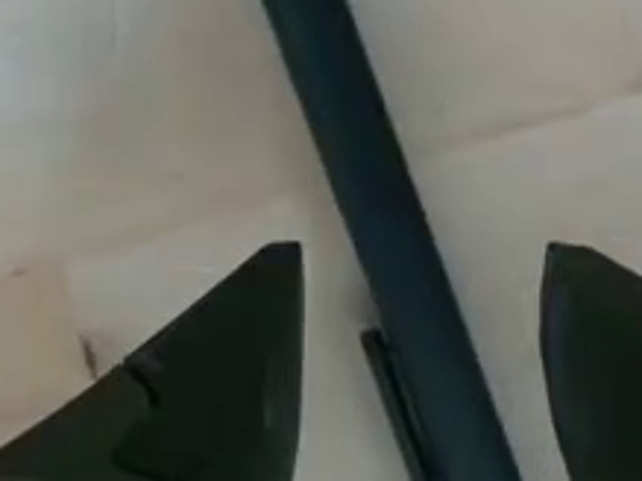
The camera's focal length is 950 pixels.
(1) Nearer to camera: the spot at pixel x=611, y=420, or the spot at pixel x=634, y=195?
Solution: That would be the spot at pixel x=611, y=420.
(2) Work out how much farther the spot at pixel x=323, y=283 lies from the camera than the spot at pixel x=593, y=329 does. I need it in metres.
Solution: Something like 0.034m.
(3) What's the distance from my viewpoint to the plain pen at pixel x=315, y=89? I need it in metres.
Solution: About 0.114m.
(4) What's the range from the camera to the spot at pixel x=514, y=7? I need it in metres.
Solution: It's roughly 0.121m from the lens.
(5) Please identify which of the spot at pixel x=101, y=423 and the spot at pixel x=570, y=27 is nearest the camera.
Solution: The spot at pixel x=101, y=423 is closer.
(6) What's the length of the vector from the spot at pixel x=634, y=195 to the plain pen at pixel x=315, y=89? I need it in metres.
Solution: That's roughly 0.047m.
